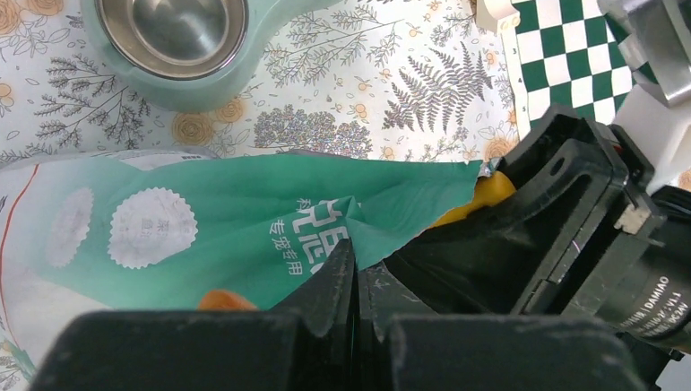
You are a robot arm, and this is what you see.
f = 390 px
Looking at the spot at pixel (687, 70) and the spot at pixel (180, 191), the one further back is the spot at pixel (180, 191).
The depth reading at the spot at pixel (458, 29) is eighteen inches.
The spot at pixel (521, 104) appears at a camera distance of nineteen inches.
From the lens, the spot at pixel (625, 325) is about six inches away.
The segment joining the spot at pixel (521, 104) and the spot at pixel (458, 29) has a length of five inches.
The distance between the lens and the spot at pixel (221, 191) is eight inches.
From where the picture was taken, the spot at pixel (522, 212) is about five inches away.
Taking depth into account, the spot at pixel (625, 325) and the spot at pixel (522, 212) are three inches apart.
